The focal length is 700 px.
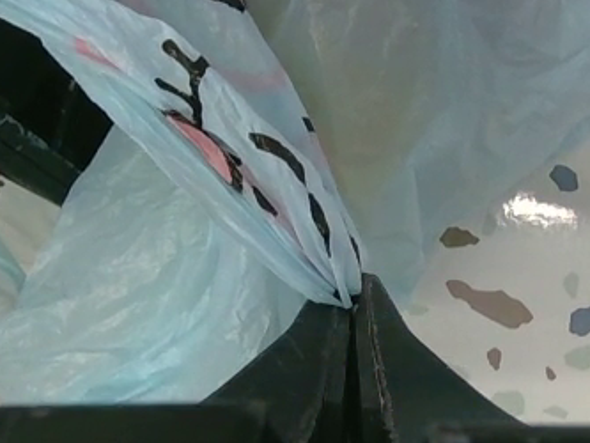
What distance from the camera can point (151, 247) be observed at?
0.604 ft

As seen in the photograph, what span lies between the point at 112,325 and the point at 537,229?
0.447 feet

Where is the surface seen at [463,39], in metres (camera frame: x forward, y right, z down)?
(0.192, 0.047, -0.051)

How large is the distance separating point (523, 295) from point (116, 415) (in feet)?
0.718

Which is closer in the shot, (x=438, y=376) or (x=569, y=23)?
(x=438, y=376)

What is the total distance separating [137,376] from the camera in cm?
19.1

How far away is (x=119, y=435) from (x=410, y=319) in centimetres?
23.0

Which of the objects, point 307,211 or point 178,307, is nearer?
point 307,211

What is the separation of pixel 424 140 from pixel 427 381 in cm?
12.8

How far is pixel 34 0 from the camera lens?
5.25 inches

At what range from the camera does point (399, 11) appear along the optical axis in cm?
18.9

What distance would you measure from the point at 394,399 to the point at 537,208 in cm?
15.9

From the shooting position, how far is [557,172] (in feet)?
0.716

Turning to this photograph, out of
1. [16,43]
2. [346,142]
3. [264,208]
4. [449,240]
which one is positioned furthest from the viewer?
[449,240]

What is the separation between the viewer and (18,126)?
168mm

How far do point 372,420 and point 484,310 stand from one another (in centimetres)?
17.6

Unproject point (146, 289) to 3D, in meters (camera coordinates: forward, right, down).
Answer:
(0.187, -0.039, 0.018)

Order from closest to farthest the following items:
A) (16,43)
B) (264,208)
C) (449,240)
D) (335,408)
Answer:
(335,408)
(264,208)
(16,43)
(449,240)

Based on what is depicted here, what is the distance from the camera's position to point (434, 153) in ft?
0.691

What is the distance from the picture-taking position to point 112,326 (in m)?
0.194

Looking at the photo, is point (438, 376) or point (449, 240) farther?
point (449, 240)

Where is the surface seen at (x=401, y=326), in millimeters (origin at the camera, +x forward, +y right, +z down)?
(114, 17, 17)

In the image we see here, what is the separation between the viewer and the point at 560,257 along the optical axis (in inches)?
8.89
